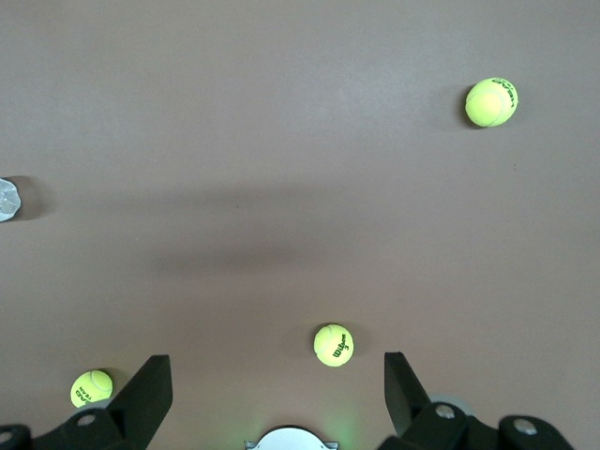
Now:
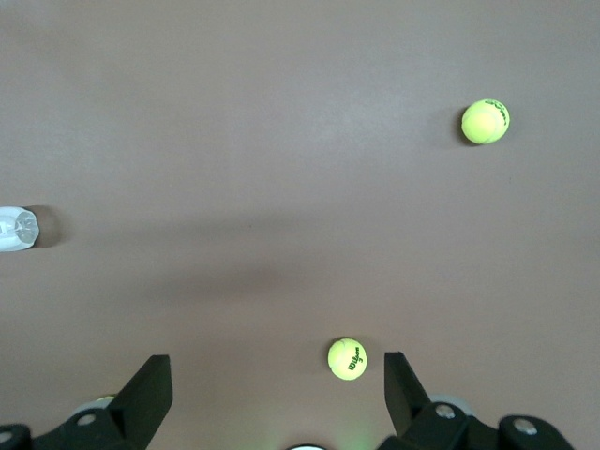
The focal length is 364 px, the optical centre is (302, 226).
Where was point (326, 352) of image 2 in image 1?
[312, 337]
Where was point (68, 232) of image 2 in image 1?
[51, 205]
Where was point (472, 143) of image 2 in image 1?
[476, 126]
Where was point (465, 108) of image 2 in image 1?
[470, 86]
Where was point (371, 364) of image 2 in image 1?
[358, 351]
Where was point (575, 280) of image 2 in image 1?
[576, 275]
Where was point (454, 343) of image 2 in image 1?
[444, 334]
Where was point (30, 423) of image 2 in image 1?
[18, 392]
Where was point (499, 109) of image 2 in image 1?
[507, 89]
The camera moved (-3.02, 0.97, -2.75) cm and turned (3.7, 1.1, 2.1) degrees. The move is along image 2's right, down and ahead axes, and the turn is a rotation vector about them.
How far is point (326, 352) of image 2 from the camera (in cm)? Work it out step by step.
Same point in image 1: (312, 337)
Lens distortion: small
With the camera's turn undone = (312, 337) rotated by (-3.7, -1.1, -2.1) degrees = (310, 363)
Parallax in x = 310 - 326 = -16 px
Pixels from centre = 310 - 302 = 8 px
Depth = (focal length * move right - pixels from centre * move ahead) / parallax = (364 * (-3.02) - 8 * (-2.75)) / (-16) = (-1099.28 - (-22)) / (-16) = -1077.28 / (-16) = 67.3 cm
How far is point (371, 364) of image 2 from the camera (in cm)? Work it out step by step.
Same point in image 1: (358, 351)
Lens distortion: small
With the camera's turn undone = (358, 351) rotated by (-3.7, -1.1, -2.1) degrees = (357, 375)
Parallax in x = 357 - 371 = -14 px
Pixels from centre = 357 - 302 = 55 px
Depth = (focal length * move right - pixels from centre * move ahead) / parallax = (364 * (-3.02) - 55 * (-2.75)) / (-14) = (-1099.28 - (-151.25)) / (-14) = -948.03 / (-14) = 67.7 cm
